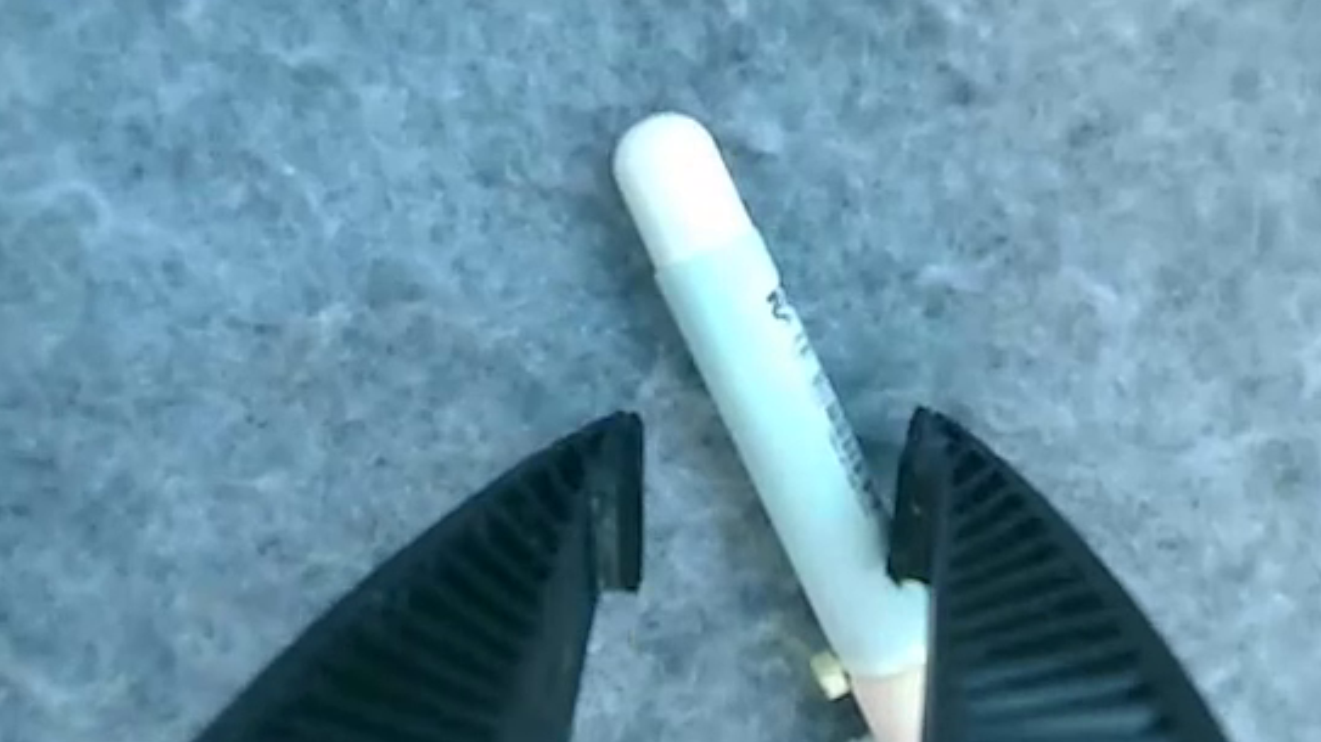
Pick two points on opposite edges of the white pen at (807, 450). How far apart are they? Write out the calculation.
Actual size ~ 1.2 cm
Edge pixels: (748, 474), (852, 433)
Size in pixels = sqrt((852 - 748)**2 + (474 - 433)**2) = 112 px
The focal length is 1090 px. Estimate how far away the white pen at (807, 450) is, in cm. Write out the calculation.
Distance from the camera = focal length * actual size / size in pixels = 1090 * 1.2 / 112 = 11.7 cm
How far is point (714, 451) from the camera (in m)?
0.12
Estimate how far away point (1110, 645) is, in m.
0.09
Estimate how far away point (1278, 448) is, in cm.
12.8
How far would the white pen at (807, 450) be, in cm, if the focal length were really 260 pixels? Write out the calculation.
Distance from the camera = focal length * actual size / size in pixels = 260 * 1.2 / 112 = 2.8 cm
